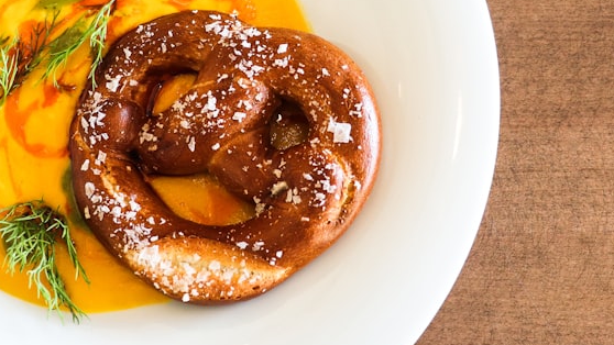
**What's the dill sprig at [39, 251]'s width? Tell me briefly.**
Close to 0.026 meters.

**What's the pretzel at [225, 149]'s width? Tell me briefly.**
Close to 0.109 meters.

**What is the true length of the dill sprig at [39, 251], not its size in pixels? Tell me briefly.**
Best guess, 0.048 meters.

